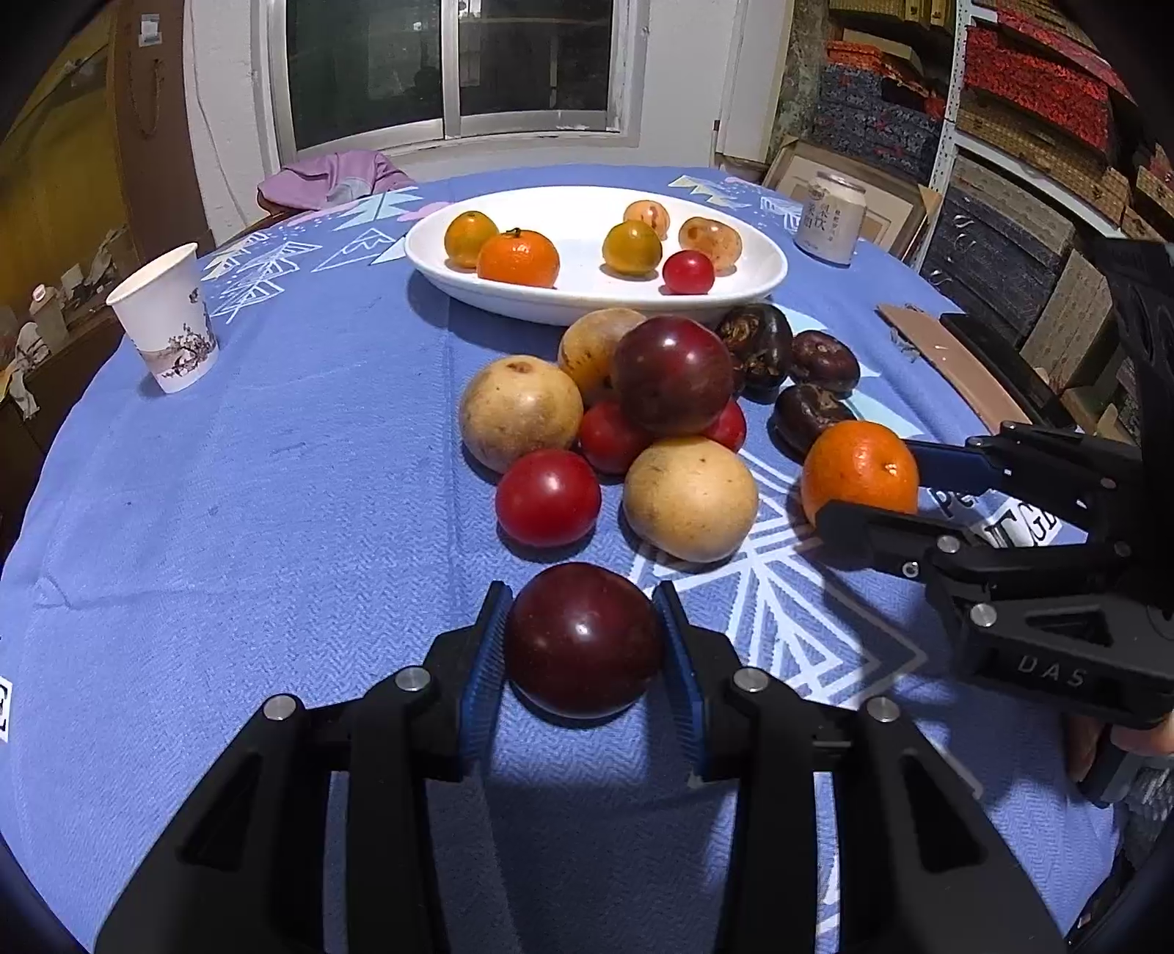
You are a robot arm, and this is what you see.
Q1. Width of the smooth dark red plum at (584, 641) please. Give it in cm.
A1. 3.6 centimetres.

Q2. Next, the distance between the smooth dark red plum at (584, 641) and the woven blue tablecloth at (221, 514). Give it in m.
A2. 0.163 metres.

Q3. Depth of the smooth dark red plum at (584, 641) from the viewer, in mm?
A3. 94 millimetres.

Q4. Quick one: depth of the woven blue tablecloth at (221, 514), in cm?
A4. 14.6 centimetres.

